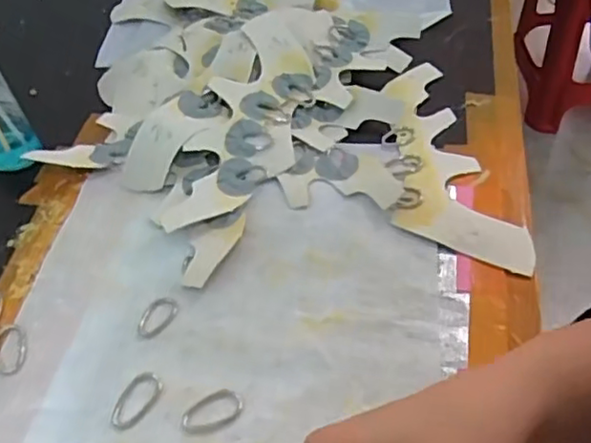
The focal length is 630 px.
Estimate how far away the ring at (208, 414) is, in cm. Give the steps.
Edge pixels: (181, 427), (241, 400)
Real size ≈ 3.8 cm
Size in pixels = √((241 - 181)² + (427 - 400)²) = 66 px
Distance = focal length · real size / size in pixels = 630 · 3.8 / 66 = 36.3 cm
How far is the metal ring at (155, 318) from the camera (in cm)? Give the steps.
Edge pixels: (174, 299), (138, 336)
Real size ≈ 3.2 cm
Size in pixels = √((174 - 138)² + (336 - 299)²) = 52 px
Distance = focal length · real size / size in pixels = 630 · 3.2 / 52 = 38.8 cm
